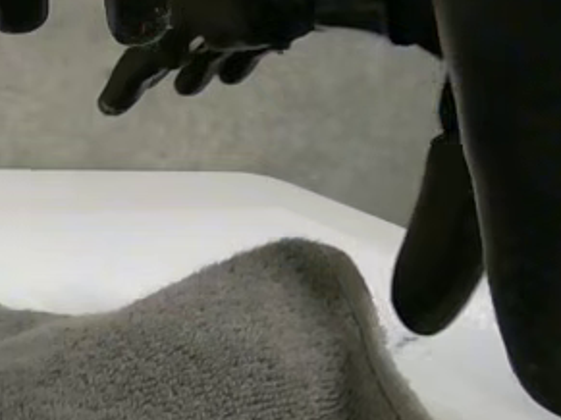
Q: Which is nearer to the camera, would you say: the surface at 253,413 or the surface at 398,97?
Options: the surface at 253,413 | the surface at 398,97
A: the surface at 253,413
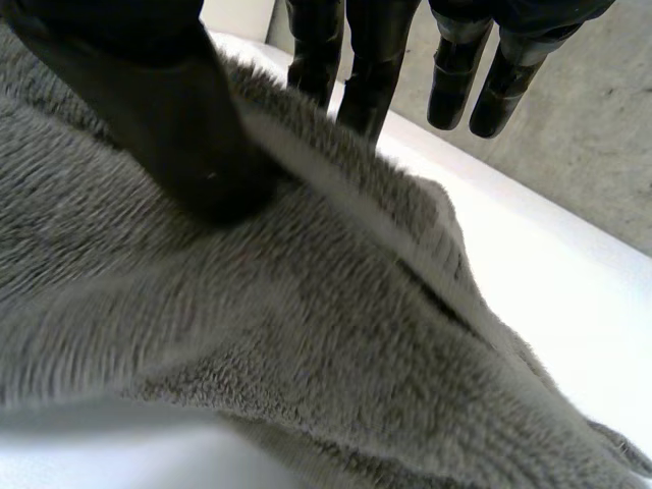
Q: Which is nearer to the camera, would you say: the surface at 276,50 or the surface at 571,251?
Options: the surface at 276,50 | the surface at 571,251
A: the surface at 571,251
